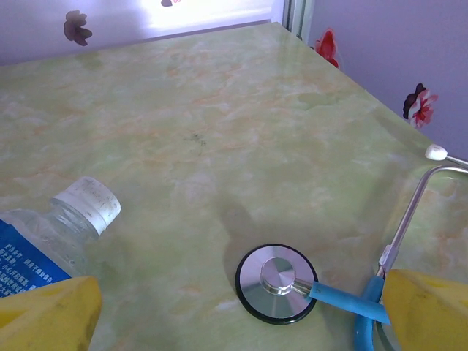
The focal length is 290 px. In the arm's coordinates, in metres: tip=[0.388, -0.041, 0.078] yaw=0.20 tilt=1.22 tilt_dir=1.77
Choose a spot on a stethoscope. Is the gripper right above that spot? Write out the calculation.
Stethoscope: pixel (278, 284)
Where the gripper would land: (243, 344)
Offset right in the image ≈ 0.019 m
Offset up in the image ≈ 0.027 m
Image right, in the arm's axes = (cos(yaw), sin(yaw)) = (cos(0.20), sin(0.20)) = (0.980, 0.199)
Image up, in the arm's axes = (-sin(yaw), cos(yaw)) = (-0.199, 0.980)
Move = offset right × image right + offset up × image up = 0.019 × (0.980, 0.199) + 0.027 × (-0.199, 0.980) = (0.013, 0.030) m
New position = tip + move = (0.388, -0.041) + (0.013, 0.030) = (0.401, -0.011) m
Length of the move = √(0.013² + 0.030²) = 0.033 m
Lined up (within 0.02 m)? 0.033 ≥ 0.02, so no
